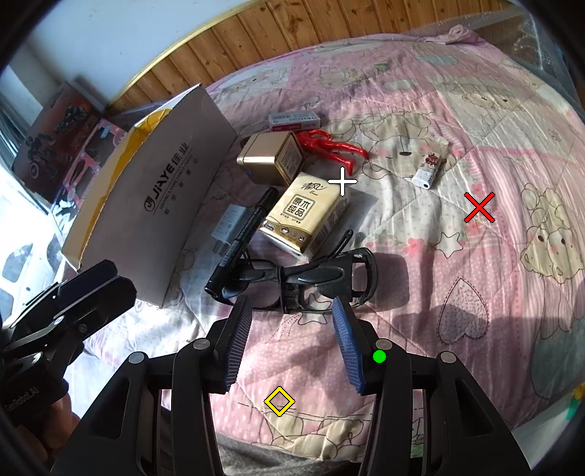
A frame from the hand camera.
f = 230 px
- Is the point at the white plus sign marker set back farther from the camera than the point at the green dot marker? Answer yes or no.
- yes
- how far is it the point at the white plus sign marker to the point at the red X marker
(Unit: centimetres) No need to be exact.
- It comes to 15 centimeters.
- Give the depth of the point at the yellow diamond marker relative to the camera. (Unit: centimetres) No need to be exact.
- The depth is 15 centimeters.
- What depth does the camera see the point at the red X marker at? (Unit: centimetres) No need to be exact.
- It's 15 centimeters away.
